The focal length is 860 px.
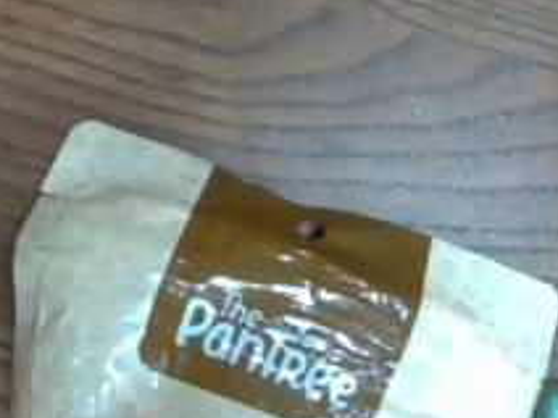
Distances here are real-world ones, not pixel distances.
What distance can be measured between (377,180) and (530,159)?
0.164 feet

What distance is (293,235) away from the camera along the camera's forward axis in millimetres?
243

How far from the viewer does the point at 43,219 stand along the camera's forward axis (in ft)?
0.79

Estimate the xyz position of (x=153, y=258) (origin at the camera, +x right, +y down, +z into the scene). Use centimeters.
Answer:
(-3.3, 1.3, 23.2)

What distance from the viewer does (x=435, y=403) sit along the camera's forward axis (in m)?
0.24

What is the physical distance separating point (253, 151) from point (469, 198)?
69mm

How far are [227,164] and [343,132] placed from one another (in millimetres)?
37

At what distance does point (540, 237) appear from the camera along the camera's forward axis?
270 mm

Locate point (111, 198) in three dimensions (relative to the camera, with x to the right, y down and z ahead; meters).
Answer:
(-0.047, -0.003, 0.240)

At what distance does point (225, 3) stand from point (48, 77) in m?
0.06

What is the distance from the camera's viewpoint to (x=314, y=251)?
24.1cm

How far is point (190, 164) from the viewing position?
254mm

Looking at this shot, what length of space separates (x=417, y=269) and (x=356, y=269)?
19 millimetres

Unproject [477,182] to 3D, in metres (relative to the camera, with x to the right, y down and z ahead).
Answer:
(0.063, -0.009, 0.270)

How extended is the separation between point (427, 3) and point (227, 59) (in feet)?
0.22

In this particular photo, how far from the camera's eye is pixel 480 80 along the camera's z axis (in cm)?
27.2

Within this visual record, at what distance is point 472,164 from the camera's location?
27.0 centimetres

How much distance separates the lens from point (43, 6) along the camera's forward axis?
0.26 metres
